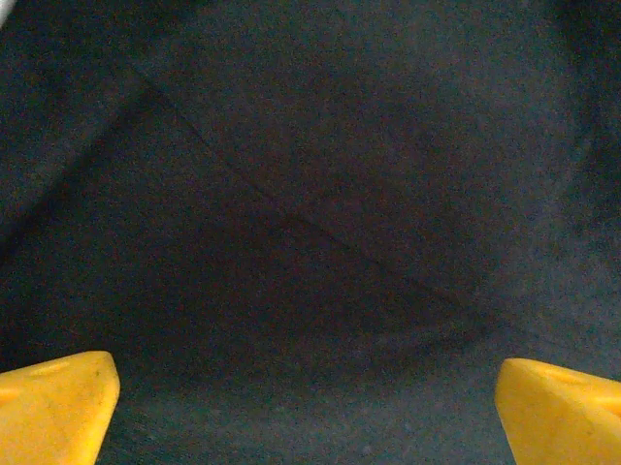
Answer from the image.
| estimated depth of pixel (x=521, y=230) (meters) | 0.130 |
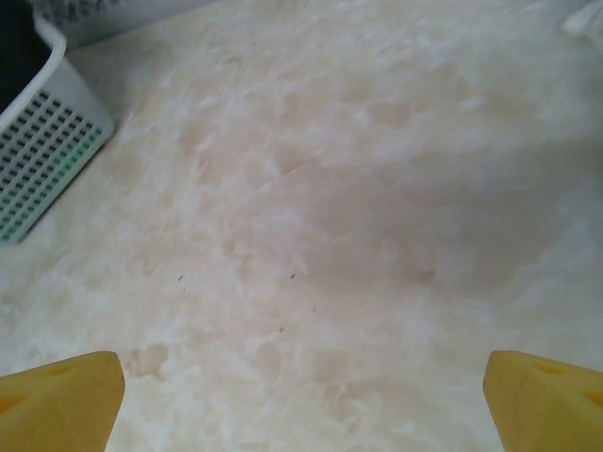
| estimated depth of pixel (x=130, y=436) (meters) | 0.269 |
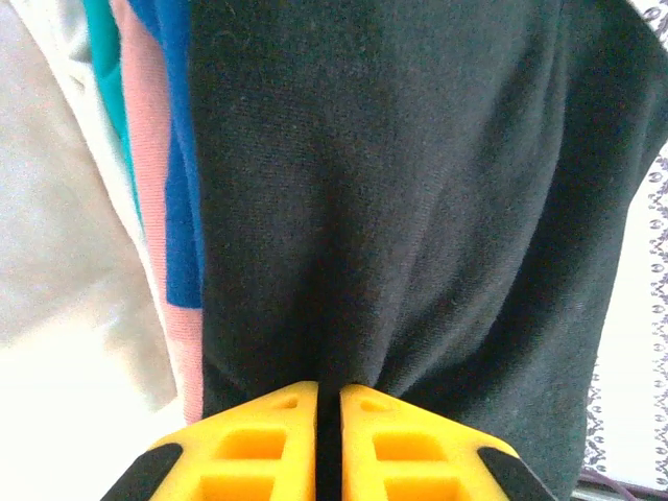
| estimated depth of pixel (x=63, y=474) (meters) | 0.114 |
